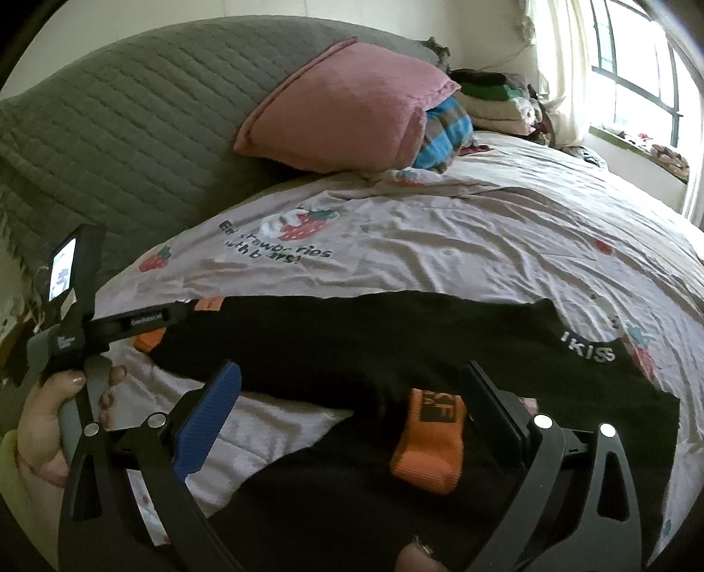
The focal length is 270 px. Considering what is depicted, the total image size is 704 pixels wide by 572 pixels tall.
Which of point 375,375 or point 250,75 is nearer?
point 375,375

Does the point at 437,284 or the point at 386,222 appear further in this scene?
the point at 386,222

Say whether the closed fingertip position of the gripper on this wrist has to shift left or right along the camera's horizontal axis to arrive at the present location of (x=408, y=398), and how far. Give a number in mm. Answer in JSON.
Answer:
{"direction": "right", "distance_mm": 48}

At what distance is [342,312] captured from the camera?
11.94 inches

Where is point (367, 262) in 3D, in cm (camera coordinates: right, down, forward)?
(2.3, -3.7, 37.7)

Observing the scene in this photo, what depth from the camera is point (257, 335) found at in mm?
283

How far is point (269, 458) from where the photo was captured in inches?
7.32

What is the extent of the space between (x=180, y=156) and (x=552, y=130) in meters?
2.48

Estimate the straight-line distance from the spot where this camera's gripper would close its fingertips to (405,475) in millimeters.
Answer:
106

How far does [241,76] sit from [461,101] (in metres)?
1.37

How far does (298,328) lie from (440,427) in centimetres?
17.7

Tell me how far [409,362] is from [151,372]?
29.0 centimetres

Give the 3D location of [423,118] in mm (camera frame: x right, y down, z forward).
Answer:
(166, -389, 512)

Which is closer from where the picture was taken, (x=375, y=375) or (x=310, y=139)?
(x=375, y=375)

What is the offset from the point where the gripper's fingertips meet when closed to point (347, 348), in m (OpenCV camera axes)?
(-0.004, 0.021, 0.132)

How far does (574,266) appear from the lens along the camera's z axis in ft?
1.08

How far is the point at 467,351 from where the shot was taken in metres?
0.25

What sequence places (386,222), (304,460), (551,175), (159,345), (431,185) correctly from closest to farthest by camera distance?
(304,460) → (159,345) → (386,222) → (431,185) → (551,175)

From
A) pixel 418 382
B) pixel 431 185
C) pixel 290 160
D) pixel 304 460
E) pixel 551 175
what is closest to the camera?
pixel 304 460

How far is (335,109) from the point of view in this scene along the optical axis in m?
0.52

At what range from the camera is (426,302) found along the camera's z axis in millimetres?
298

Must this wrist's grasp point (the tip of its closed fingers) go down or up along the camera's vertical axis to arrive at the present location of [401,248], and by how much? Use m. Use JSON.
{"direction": "up", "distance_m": 0.097}

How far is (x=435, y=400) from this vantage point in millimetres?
205

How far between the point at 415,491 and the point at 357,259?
301mm

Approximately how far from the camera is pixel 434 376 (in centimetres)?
23.3

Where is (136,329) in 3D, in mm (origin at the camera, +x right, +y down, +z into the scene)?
(-168, 32, 161)

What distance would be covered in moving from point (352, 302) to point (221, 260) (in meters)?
0.25
